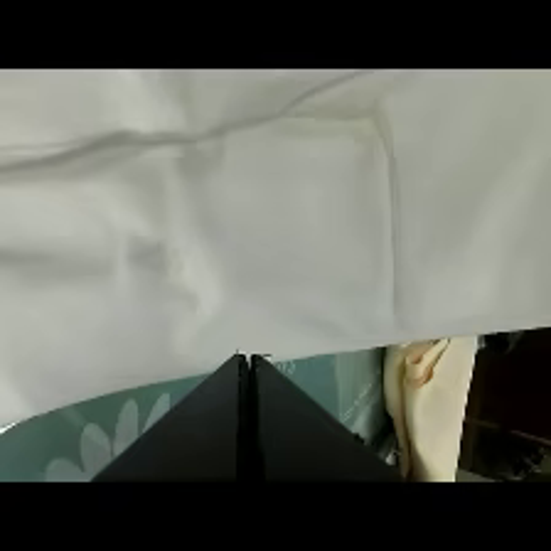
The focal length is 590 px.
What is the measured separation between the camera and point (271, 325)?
0.337 meters

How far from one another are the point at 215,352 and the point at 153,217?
0.084 metres

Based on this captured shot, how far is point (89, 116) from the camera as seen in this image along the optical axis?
20.7 cm

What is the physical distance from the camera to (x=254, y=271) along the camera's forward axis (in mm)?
312

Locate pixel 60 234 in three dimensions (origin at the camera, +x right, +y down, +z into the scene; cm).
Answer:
(-6.8, -1.7, 20.5)

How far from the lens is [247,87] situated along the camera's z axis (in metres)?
0.278

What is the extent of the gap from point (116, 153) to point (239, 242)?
0.300ft

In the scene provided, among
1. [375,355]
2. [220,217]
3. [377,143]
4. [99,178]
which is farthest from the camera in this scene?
[375,355]

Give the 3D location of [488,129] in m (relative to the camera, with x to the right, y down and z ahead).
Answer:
(0.146, -0.099, 0.373)

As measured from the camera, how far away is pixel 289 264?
340 millimetres

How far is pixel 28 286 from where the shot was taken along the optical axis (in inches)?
7.77

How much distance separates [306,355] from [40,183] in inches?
8.99

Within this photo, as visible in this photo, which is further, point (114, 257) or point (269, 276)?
point (269, 276)

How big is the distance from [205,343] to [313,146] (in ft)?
0.435

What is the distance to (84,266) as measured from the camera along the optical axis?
216mm

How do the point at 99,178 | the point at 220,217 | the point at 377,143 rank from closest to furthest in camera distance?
the point at 99,178 < the point at 220,217 < the point at 377,143

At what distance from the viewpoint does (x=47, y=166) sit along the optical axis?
0.197 metres

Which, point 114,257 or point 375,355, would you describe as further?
point 375,355

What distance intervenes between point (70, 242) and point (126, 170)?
0.121 feet

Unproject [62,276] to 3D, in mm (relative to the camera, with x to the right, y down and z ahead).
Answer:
(-68, -3, 208)

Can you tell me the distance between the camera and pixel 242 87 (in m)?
0.275

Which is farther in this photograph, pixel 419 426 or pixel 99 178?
pixel 419 426
